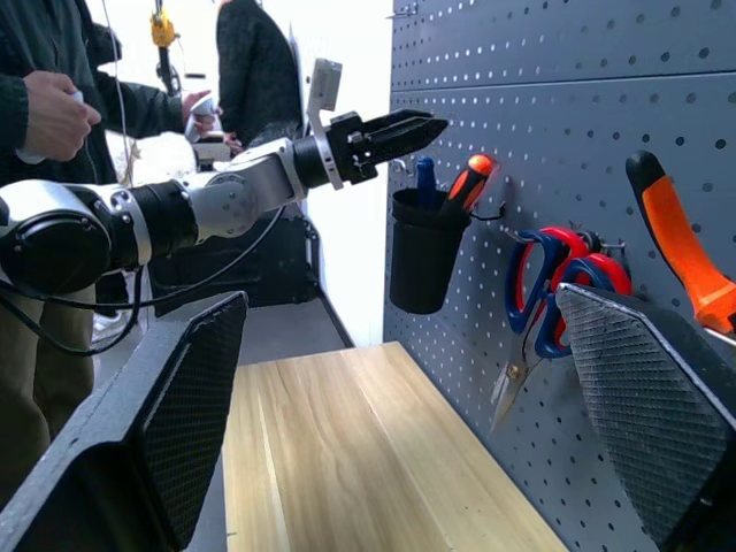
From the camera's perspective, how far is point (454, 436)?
1.768 feet

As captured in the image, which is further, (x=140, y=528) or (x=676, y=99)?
(x=676, y=99)

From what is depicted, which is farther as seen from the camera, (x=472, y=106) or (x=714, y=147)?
(x=472, y=106)

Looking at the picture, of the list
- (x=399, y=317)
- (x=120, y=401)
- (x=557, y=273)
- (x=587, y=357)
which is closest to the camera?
(x=120, y=401)

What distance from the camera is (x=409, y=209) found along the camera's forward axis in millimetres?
409

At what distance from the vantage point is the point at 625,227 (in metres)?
0.300

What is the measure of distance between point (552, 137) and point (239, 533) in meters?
0.444

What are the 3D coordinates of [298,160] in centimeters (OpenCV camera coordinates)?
(-6.0, -10.3, 40.9)

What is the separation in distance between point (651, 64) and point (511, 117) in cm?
13.7

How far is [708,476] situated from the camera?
0.061 m

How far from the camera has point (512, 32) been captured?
38.4 centimetres

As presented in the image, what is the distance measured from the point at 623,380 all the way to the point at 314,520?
42.3 centimetres

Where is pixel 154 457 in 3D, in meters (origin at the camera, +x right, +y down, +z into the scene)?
(-0.029, 0.025, 0.061)

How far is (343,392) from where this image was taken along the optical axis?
0.630 m

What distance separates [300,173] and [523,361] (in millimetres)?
249

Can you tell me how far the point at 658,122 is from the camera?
268mm

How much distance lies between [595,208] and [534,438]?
0.232 meters

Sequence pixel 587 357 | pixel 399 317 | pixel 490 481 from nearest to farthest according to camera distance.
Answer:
pixel 587 357 → pixel 490 481 → pixel 399 317

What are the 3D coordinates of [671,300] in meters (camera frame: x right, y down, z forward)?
(0.187, 0.016, 0.274)

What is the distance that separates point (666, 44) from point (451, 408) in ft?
1.502

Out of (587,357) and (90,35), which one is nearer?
(587,357)

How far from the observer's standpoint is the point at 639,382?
2.95 inches

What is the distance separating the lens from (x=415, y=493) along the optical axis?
0.456 metres
